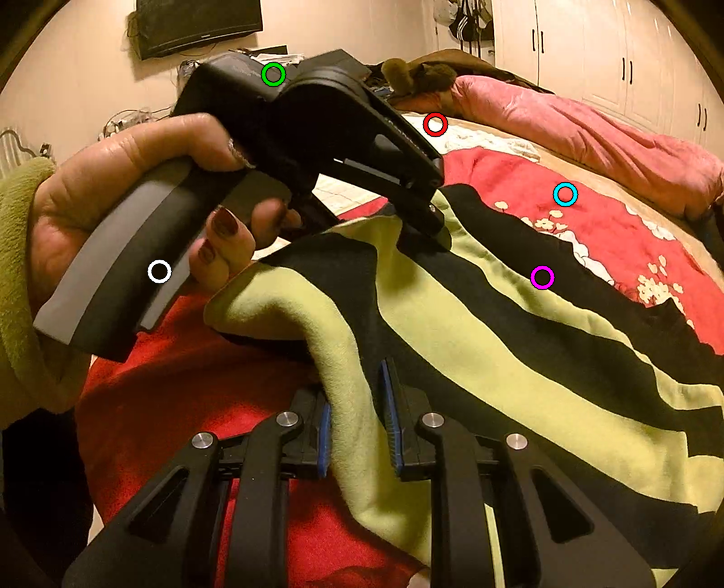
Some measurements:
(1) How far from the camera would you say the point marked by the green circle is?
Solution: 8.0 centimeters.
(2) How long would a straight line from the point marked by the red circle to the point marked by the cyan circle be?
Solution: 49.8 centimeters.
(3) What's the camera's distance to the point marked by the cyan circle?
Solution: 29.1 centimeters.
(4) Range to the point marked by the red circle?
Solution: 64.8 centimeters.
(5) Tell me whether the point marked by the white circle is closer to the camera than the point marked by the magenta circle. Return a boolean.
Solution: True
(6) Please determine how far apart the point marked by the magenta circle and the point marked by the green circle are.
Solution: 19.2 centimeters.
